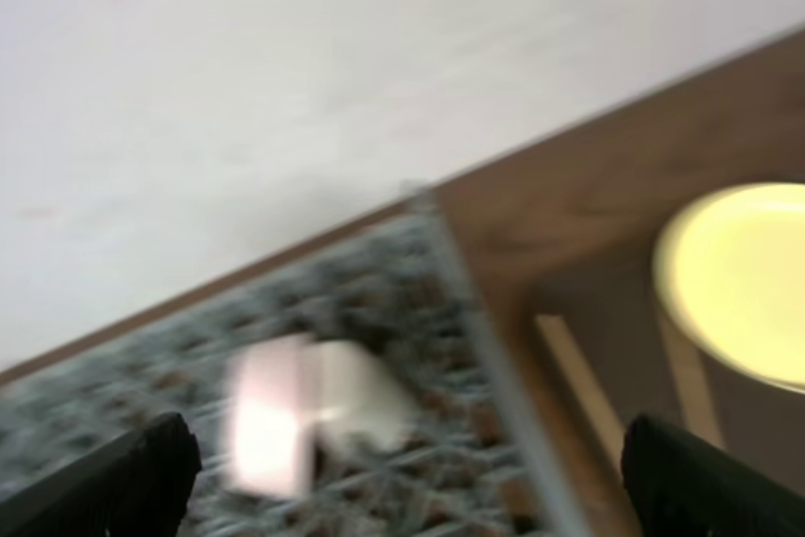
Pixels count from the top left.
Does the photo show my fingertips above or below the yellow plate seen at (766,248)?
below
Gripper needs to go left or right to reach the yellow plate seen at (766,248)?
right
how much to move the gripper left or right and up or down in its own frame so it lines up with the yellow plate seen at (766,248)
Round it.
30 cm to the right, 9 cm down
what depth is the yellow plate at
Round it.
39 cm
